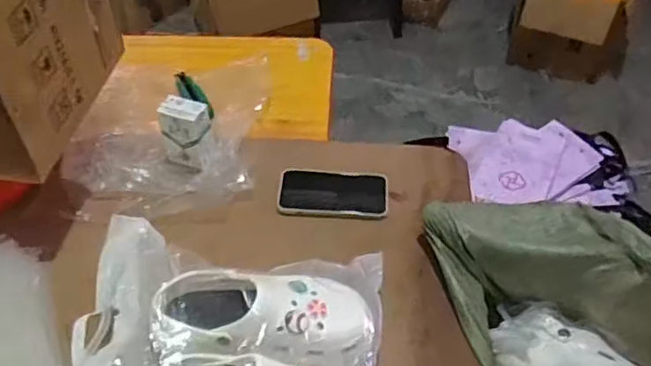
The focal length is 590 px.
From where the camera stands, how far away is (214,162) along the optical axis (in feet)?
2.85

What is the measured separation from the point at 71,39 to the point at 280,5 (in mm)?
1160

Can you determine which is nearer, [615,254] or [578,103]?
[615,254]

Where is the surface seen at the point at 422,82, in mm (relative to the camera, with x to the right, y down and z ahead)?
(320, -333, 1940)

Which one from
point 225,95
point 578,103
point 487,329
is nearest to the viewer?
point 487,329

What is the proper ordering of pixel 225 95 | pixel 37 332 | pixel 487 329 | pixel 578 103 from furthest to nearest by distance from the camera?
pixel 578 103
pixel 225 95
pixel 487 329
pixel 37 332

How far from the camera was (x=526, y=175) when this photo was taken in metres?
0.94

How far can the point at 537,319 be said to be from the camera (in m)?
0.74

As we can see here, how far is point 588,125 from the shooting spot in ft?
5.57

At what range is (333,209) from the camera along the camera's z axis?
844 mm

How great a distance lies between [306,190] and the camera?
33.87 inches

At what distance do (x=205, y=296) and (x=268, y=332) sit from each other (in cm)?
8.3

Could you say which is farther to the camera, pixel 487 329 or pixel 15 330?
pixel 487 329

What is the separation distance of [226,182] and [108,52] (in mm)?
246

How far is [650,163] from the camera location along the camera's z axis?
1524 mm

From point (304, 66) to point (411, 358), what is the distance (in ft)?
1.85

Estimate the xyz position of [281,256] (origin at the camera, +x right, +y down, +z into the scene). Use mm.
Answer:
(-60, 101, 798)

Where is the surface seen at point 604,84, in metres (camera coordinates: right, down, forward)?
(0.788, -0.277, 1.650)

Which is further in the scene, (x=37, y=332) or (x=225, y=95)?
(x=225, y=95)

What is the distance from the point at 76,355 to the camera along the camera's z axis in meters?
0.62

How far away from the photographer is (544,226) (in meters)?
0.74

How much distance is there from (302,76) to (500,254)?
48.0 centimetres

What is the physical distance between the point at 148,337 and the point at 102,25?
432 millimetres
